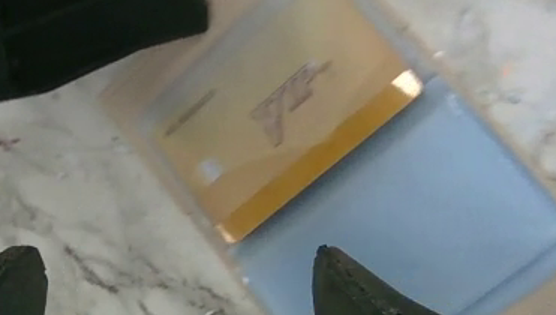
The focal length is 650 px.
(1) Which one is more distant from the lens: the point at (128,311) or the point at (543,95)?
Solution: I think the point at (128,311).
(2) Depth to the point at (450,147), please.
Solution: It's roughly 0.226 m from the lens.
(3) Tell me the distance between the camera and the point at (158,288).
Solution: The depth is 0.252 m.
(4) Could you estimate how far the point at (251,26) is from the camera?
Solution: I'd say 0.246 m.
